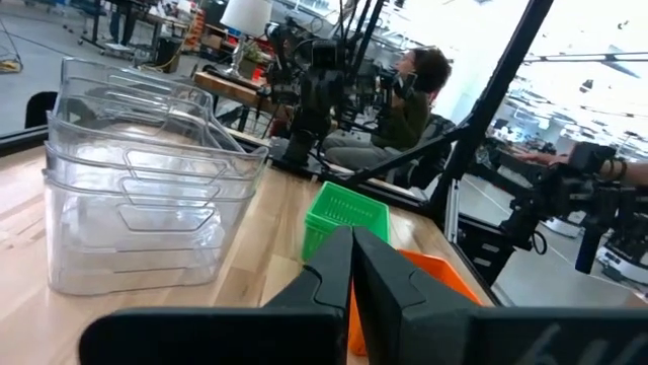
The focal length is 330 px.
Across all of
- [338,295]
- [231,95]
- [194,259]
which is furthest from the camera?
[231,95]

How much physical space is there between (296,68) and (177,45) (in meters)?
4.829

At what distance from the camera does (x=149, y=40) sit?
4679 millimetres

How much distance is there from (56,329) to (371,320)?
0.937 ft

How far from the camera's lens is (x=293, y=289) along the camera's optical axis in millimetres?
64

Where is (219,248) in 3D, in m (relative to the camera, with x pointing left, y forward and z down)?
(0.111, 0.339, 0.067)

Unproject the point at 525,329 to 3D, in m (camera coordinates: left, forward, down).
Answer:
(-0.021, 0.035, 0.015)

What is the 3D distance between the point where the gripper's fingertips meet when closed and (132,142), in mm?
211

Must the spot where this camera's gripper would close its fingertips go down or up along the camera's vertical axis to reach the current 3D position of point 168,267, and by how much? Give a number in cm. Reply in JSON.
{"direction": "down", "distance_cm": 6.1}

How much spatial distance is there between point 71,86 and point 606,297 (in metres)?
4.045

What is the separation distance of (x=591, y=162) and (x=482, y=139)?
0.216 m

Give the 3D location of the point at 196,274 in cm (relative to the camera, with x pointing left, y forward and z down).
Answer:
(13.5, 34.0, 9.3)

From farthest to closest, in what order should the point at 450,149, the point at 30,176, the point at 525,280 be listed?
1. the point at 525,280
2. the point at 450,149
3. the point at 30,176

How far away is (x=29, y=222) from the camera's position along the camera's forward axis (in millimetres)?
334

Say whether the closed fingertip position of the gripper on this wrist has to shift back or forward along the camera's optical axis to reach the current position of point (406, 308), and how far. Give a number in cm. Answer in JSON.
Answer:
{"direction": "back", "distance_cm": 5.2}

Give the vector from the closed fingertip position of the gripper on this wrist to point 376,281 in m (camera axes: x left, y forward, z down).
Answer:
(-0.001, -0.036, 0.003)

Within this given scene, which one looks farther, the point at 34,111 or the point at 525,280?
the point at 525,280

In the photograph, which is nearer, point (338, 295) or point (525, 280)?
point (338, 295)

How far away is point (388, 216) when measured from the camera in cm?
51.1

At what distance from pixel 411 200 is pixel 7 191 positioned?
0.733 m

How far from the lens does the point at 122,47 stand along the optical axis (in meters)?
4.657

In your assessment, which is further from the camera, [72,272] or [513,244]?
[513,244]

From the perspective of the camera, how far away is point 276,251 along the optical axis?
1.454 feet

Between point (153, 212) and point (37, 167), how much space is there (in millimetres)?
271

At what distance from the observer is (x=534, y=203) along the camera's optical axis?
0.791 metres

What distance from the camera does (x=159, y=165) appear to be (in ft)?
0.860

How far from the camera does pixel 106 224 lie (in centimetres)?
26.6
